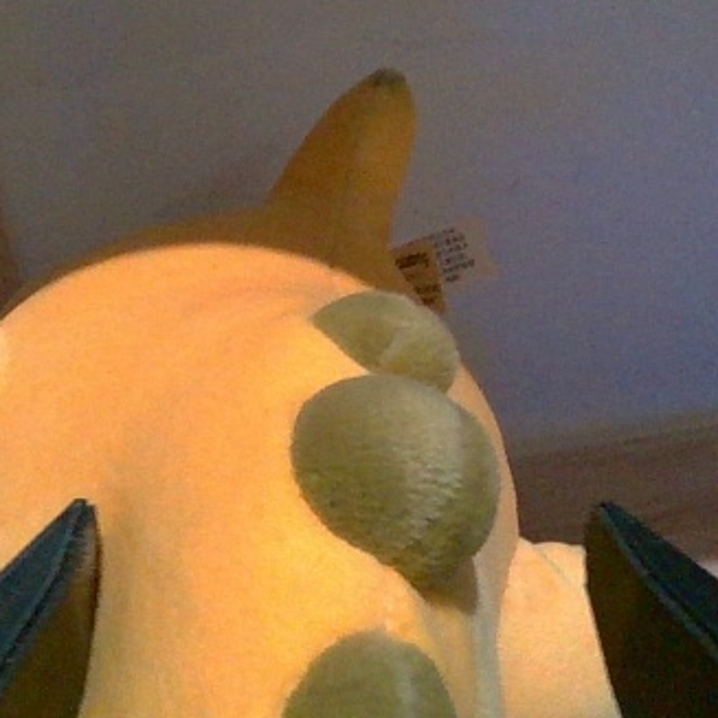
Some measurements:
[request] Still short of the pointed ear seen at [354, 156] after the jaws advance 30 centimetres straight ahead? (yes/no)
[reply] No.
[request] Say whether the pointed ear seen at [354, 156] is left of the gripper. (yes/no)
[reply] No.
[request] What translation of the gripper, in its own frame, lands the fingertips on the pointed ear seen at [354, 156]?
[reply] 2.4 centimetres to the right, 2.7 centimetres down and 21.6 centimetres forward.
